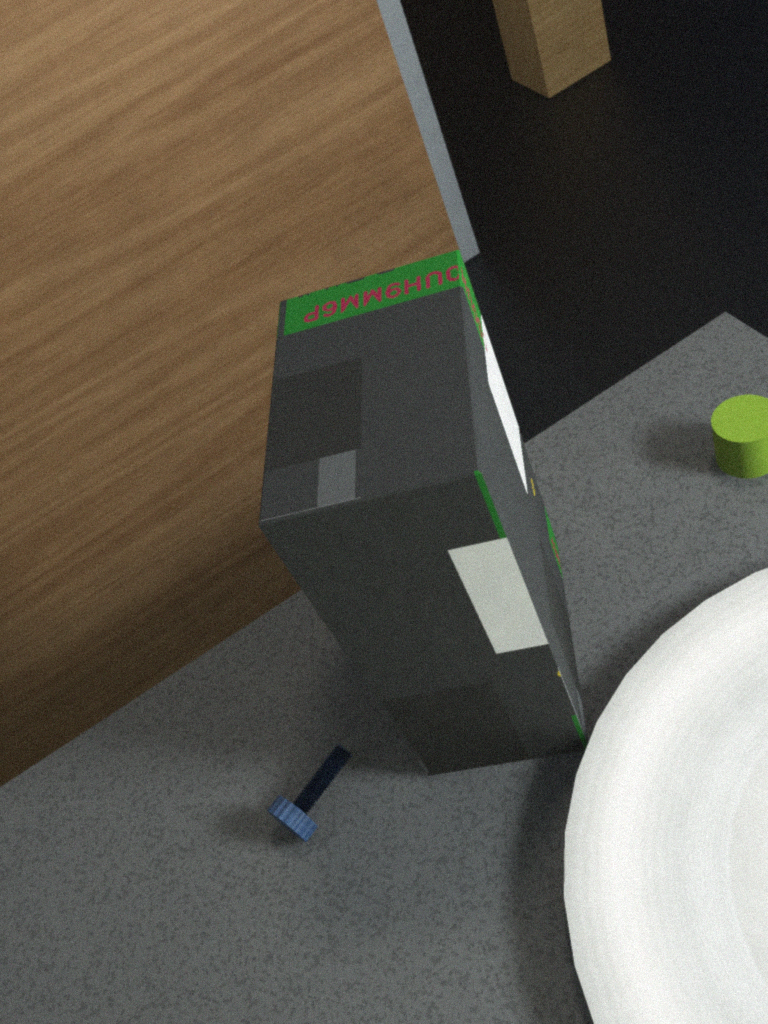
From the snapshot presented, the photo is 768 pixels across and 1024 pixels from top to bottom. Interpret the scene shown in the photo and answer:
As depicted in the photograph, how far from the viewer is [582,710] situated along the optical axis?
14.71 inches

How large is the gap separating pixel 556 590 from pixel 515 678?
61 mm

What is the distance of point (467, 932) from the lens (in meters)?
0.342

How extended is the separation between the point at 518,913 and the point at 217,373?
1.797ft

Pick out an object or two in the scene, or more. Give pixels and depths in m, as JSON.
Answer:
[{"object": "box", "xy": [420, 517], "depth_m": 0.267}]

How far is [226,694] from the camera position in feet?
1.445

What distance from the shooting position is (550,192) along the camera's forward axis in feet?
5.821

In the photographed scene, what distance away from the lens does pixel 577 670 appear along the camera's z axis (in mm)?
391

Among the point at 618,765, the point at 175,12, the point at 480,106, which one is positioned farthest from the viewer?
the point at 480,106

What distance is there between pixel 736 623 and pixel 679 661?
0.084ft

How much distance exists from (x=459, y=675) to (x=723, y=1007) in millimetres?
124

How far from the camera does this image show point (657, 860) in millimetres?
326

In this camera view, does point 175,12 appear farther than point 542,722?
Yes

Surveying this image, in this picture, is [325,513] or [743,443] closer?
[325,513]

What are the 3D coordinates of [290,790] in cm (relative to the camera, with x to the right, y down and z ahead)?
(-3.7, 11.2, 39.9)

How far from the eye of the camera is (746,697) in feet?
1.155

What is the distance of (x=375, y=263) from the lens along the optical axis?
0.803 m

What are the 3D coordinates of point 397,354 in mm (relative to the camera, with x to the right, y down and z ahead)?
(4, -47, 294)
